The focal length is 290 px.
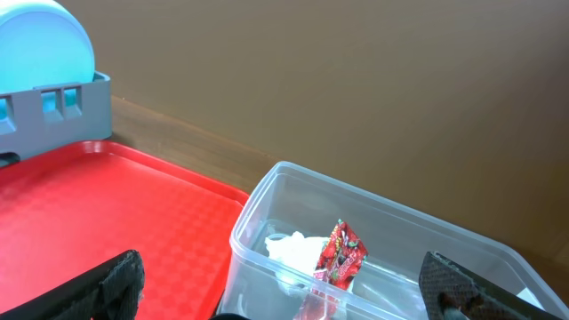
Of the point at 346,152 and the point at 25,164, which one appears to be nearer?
the point at 25,164

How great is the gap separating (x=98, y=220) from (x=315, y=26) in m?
0.457

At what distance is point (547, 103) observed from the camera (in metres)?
0.488

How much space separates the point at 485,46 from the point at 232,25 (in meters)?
0.449

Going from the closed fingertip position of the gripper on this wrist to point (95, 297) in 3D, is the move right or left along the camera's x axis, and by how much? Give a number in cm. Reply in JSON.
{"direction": "left", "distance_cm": 4.6}

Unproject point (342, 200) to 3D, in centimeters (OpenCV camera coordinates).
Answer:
(7.7, 5.3, 36.6)

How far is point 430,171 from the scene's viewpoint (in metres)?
0.572

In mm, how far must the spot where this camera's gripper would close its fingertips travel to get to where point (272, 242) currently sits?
253

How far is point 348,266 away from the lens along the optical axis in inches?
12.48

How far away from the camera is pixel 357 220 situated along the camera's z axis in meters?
0.372

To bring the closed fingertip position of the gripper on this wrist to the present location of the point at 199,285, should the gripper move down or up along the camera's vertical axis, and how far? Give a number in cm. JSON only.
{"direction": "down", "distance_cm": 9.3}

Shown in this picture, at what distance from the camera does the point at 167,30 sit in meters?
0.586

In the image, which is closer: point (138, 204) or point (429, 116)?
point (138, 204)

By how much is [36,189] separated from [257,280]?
301 millimetres

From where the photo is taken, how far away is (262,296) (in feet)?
0.764

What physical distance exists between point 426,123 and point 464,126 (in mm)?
67

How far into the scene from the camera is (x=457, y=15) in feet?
1.552

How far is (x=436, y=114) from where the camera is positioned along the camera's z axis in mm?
532

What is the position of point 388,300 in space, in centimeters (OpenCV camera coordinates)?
(12.9, 17.2, 34.9)

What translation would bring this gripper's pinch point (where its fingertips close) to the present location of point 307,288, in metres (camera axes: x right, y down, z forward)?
(0.019, 0.059, 0.114)

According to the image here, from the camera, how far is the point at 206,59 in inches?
23.23

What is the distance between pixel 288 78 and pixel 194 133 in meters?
0.229

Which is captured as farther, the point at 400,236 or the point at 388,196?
the point at 388,196

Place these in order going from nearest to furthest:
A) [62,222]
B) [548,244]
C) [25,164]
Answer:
[62,222] → [25,164] → [548,244]

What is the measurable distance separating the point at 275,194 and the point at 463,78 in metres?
0.398

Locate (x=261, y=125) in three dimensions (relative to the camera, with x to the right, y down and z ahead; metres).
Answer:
(-0.043, -0.071, 0.617)

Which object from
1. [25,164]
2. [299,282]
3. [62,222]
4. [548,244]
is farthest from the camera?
[548,244]
